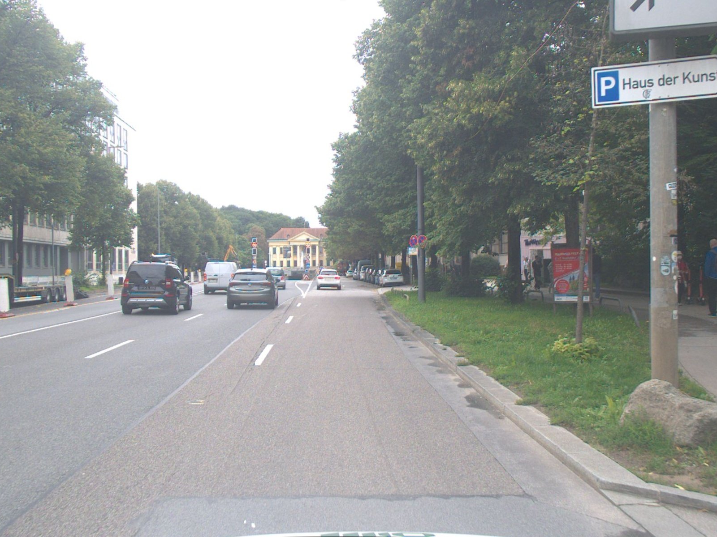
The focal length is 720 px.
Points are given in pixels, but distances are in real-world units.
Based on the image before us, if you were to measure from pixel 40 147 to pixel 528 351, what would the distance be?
3192cm

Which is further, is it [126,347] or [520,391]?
[126,347]

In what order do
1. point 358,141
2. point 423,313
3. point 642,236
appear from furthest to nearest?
point 642,236 > point 358,141 > point 423,313

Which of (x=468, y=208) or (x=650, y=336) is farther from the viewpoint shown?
(x=468, y=208)

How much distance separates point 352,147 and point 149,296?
13.8 metres

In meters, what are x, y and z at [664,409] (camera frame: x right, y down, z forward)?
(2.41, 1.06, 5.78)

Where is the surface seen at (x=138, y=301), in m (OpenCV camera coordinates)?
(-6.81, 0.99, 22.25)

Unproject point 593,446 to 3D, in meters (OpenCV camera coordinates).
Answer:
(1.92, 1.39, 5.99)

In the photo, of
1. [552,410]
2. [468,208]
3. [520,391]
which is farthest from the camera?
[468,208]

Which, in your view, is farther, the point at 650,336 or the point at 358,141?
the point at 358,141

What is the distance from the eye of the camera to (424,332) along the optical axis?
16.2 meters

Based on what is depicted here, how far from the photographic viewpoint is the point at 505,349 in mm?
11327

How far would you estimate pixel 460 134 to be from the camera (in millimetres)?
16085

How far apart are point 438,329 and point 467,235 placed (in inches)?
193

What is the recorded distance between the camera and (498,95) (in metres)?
14.6

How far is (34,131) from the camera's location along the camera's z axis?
35276mm

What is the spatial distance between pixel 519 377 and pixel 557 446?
3.05m

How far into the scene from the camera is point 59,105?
45.9 metres

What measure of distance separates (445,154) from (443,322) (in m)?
3.73

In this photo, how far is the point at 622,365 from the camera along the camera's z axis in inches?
372

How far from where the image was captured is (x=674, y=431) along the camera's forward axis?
5.64 m

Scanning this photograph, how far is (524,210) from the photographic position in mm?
14327

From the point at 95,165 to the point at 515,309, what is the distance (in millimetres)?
32340
